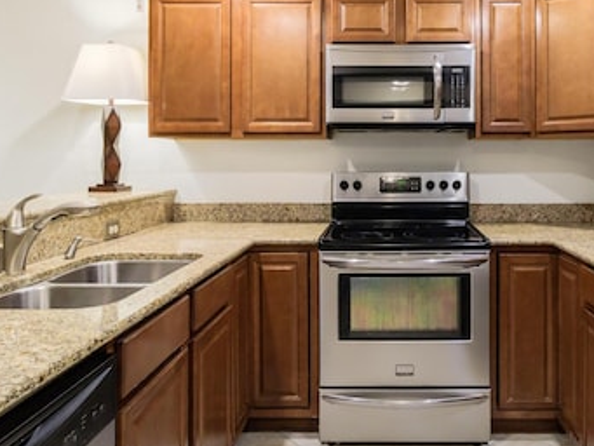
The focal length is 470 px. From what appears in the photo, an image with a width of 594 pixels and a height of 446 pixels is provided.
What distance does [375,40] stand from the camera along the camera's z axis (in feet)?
7.88

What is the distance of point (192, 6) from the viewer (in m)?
2.58

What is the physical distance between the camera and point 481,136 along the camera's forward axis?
2.40 metres

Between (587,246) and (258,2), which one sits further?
(258,2)

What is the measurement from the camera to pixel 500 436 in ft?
7.06

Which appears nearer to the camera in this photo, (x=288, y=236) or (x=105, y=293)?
(x=105, y=293)

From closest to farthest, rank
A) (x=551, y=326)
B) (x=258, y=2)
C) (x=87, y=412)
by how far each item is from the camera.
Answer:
(x=87, y=412) < (x=551, y=326) < (x=258, y=2)

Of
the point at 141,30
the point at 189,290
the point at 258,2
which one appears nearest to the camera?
the point at 189,290

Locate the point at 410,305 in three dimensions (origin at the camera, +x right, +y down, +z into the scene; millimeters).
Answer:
(537, 379, 2131)

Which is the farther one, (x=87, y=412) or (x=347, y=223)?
(x=347, y=223)

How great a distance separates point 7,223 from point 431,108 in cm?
183

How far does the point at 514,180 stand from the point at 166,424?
2214mm

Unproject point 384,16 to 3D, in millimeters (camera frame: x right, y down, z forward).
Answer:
(475, -1108, 2386)

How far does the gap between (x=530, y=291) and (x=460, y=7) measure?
1.52 meters

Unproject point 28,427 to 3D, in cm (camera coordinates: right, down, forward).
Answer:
(-42, 33, 89)

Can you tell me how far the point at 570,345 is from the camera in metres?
1.91

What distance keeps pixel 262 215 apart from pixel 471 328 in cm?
143

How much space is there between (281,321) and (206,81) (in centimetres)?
134

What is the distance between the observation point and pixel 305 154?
2.86 metres

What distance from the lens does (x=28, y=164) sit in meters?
3.22

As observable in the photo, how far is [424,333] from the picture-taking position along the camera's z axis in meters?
2.12

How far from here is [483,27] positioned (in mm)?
2305

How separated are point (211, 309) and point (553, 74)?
1988 millimetres
